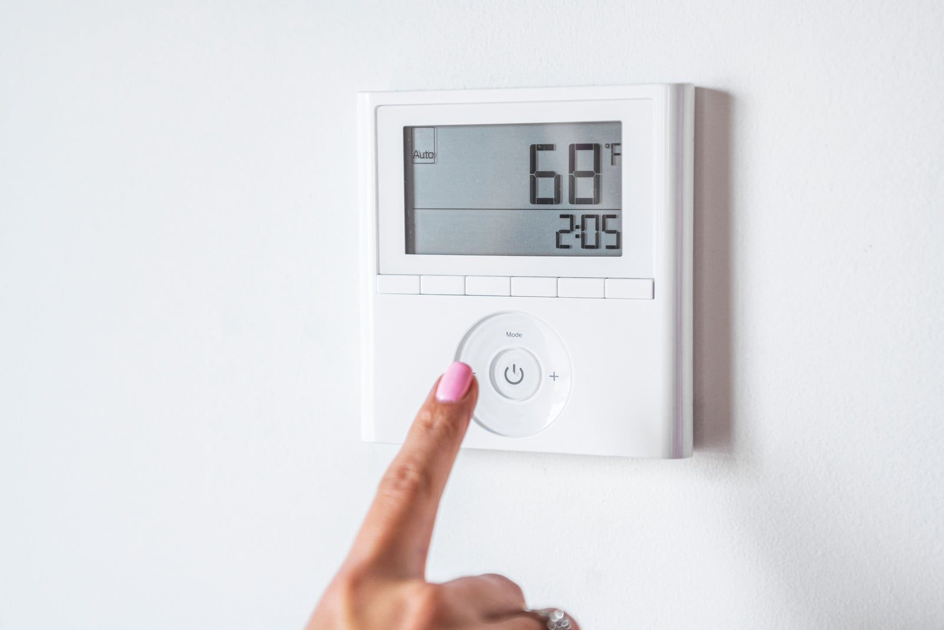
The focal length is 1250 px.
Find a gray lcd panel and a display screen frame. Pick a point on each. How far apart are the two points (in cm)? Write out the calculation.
Gray lcd panel: at (514, 190), depth ≈ 36.1 cm
Display screen frame: at (521, 114), depth ≈ 35.7 cm
Gap across the image ≈ 2.1 cm
Depth gap = 36.1 - 35.7 = 0.4 cm
Distance = √(gap across the image² + depth gap²) = √(2.1² + 0.4²) = 2.1 cm
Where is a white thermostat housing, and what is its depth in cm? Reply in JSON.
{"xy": [531, 263], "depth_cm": 36.0}
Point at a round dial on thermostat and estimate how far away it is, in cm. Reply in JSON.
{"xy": [517, 372], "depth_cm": 36.8}
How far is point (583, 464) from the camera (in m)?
0.377
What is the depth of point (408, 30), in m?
0.378
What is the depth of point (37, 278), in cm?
41.9
